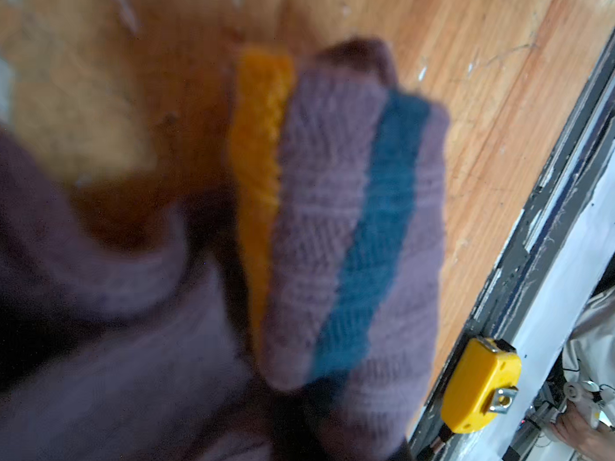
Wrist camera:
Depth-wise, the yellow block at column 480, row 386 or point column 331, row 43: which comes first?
point column 331, row 43

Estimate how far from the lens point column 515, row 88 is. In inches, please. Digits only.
4.0

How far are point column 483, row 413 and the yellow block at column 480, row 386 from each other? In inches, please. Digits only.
1.0

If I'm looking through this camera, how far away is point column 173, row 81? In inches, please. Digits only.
2.0

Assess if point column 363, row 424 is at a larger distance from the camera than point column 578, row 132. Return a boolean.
false

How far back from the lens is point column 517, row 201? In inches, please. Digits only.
5.4

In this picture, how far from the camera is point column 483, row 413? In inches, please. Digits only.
7.0

